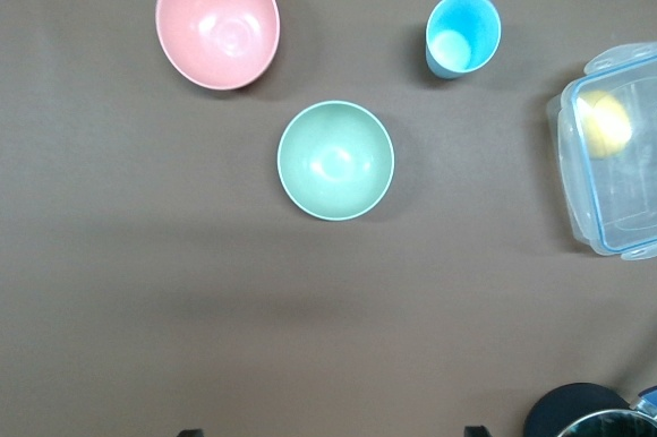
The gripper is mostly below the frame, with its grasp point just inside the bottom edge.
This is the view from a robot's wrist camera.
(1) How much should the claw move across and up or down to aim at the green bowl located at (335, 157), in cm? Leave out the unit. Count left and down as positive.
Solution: 2.2, -15.9
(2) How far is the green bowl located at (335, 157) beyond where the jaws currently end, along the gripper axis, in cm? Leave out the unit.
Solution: 40.7
